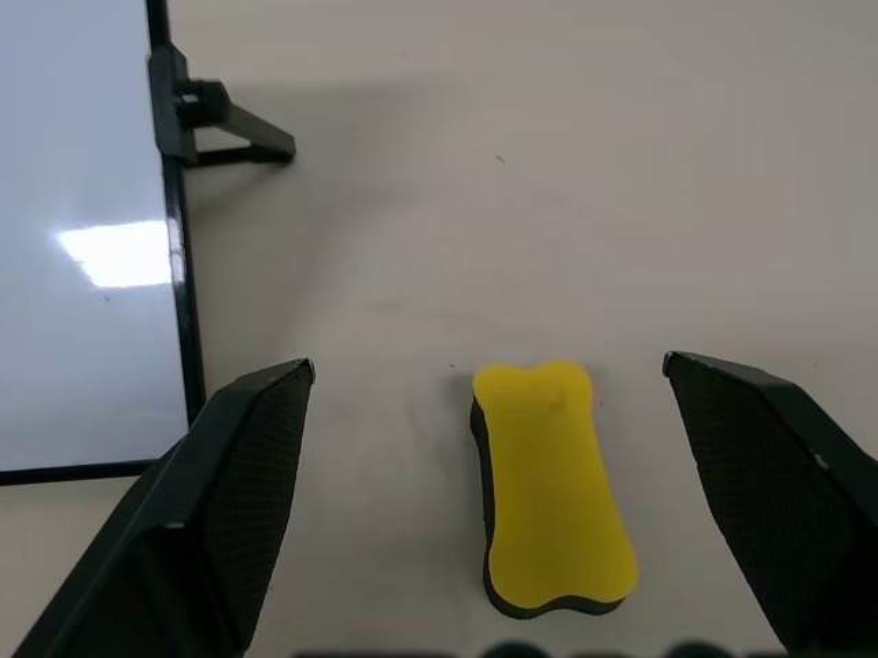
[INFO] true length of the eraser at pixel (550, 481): 74 mm
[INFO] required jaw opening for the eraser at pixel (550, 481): 39 mm
